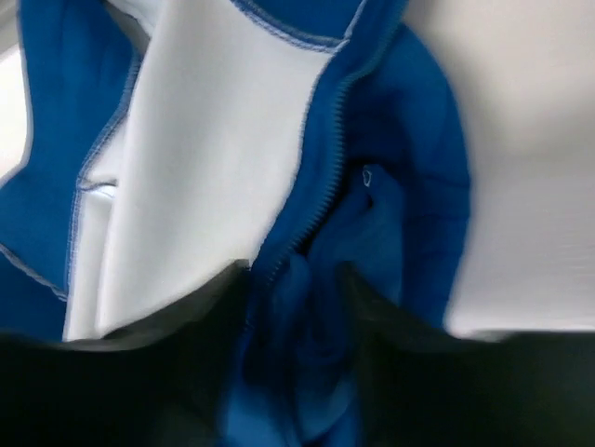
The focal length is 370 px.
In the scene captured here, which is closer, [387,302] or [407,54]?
[387,302]

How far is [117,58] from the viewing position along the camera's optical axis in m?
0.250

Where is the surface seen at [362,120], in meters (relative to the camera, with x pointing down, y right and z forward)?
(-0.050, 0.028, 0.166)

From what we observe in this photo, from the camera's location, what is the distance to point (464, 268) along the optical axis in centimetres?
20.9

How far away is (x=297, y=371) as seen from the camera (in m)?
0.143

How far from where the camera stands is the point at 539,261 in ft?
0.639

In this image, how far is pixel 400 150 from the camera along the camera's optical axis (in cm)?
17.4

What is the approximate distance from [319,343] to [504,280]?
123 mm

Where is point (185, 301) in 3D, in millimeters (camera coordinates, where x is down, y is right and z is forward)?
(19, -32, 102)

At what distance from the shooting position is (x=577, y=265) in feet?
0.615

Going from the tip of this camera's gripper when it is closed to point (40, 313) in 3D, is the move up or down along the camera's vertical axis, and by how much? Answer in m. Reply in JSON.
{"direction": "down", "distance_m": 0.048}

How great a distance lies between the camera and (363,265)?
149mm

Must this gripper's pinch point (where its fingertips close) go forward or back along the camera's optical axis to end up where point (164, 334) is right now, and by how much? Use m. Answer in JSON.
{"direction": "back", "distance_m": 0.073}

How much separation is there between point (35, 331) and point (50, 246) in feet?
0.258

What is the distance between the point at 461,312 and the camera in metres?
0.216

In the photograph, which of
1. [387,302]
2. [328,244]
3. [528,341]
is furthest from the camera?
[328,244]

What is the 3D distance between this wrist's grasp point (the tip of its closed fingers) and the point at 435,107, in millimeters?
104

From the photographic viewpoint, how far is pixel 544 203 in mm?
189

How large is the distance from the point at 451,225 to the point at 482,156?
0.047 m

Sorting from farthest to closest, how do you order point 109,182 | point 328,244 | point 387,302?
1. point 109,182
2. point 328,244
3. point 387,302

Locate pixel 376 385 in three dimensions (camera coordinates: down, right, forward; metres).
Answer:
(0.032, 0.016, 0.075)

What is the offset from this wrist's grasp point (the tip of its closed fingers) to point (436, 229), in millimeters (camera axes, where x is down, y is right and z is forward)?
(-19, 73, 31)

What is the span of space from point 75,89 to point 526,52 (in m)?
0.282

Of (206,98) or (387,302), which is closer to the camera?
(387,302)

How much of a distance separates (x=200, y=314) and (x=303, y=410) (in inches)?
3.11

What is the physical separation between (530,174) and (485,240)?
0.137ft

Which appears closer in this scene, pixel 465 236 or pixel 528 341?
pixel 528 341
